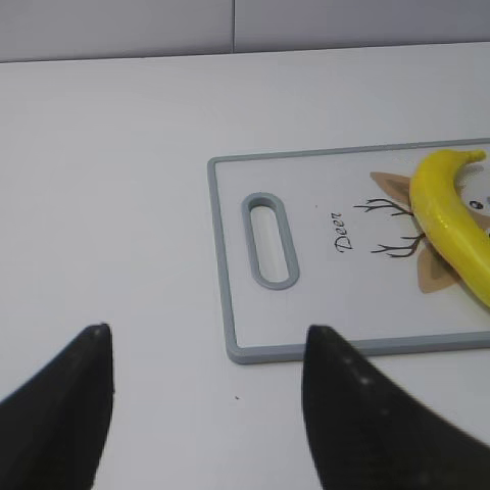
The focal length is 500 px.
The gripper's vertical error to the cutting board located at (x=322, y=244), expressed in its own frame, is 96 mm down.
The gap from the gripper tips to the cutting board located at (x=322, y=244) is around 341 mm.
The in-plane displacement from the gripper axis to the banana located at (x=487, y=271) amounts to 213 mm to the right and 90 mm down.
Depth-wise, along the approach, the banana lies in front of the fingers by 244 mm.
